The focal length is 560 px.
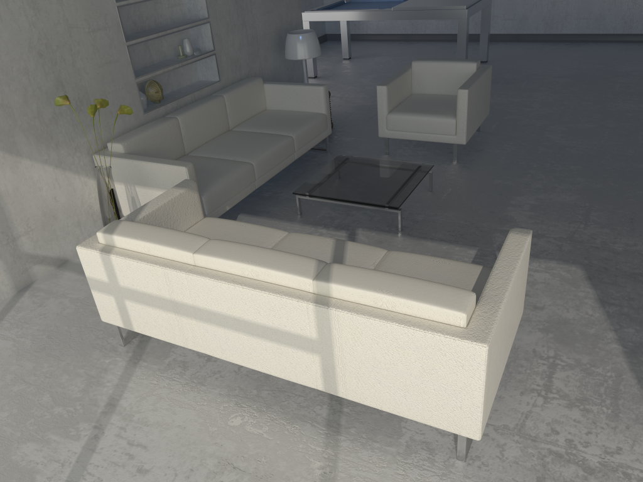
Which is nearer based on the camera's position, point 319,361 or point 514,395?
point 319,361

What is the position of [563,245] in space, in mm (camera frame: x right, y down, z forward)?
(1436, 28, 3303)

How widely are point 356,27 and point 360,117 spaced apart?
4.16 metres

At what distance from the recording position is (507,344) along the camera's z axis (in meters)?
2.19

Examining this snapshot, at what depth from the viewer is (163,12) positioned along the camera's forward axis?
434 cm

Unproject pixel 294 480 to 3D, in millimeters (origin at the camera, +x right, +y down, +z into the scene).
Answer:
(-101, 890, 2068)

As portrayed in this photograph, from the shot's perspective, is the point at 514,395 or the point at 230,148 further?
the point at 230,148

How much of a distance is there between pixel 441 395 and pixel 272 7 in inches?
172

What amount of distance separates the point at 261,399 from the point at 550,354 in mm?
1314

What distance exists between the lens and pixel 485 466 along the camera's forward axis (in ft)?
6.72

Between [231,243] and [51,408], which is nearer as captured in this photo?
[231,243]

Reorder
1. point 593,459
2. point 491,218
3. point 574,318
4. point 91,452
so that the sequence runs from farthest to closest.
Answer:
point 491,218
point 574,318
point 91,452
point 593,459

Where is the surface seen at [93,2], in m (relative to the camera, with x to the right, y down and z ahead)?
(-1.44, -1.51, 3.53)

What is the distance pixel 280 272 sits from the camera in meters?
2.12

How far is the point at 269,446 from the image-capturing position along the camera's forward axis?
2.21 metres

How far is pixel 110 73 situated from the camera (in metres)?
3.73

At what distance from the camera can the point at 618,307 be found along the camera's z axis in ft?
9.08

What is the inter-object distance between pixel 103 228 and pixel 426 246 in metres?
1.87

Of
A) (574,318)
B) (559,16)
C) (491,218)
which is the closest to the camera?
(574,318)

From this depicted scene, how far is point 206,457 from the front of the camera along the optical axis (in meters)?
2.19

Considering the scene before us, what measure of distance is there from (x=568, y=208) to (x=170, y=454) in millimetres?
2891

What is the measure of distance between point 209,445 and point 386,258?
1.14 meters

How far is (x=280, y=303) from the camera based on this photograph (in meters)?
2.09
